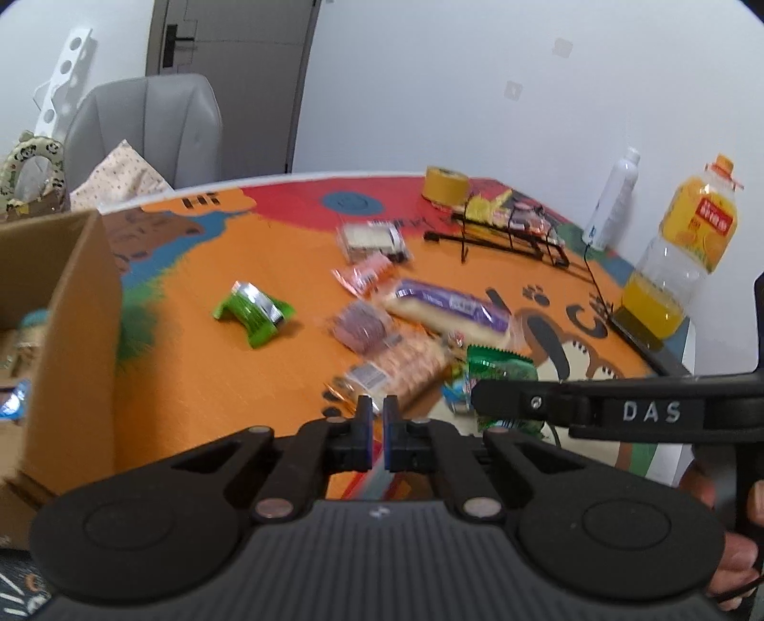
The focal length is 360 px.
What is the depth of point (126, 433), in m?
0.180
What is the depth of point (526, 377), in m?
0.174
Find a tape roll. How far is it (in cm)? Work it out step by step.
Pixel: (446, 187)
Endpoints: (423, 183), (468, 192)
Span in pixels = √((468 - 423)² + (192 - 183)²) = 46 px
Actual span ≈ 7.9 cm
Depth = focal length · actual span / span in pixels = 360 · 7.9 / 46 = 61.8 cm
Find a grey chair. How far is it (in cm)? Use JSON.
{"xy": [143, 128], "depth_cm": 73.4}
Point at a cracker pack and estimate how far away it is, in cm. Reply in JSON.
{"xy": [401, 368], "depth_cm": 24.6}
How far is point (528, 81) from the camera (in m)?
0.743
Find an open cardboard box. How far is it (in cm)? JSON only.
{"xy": [71, 334], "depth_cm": 13.0}
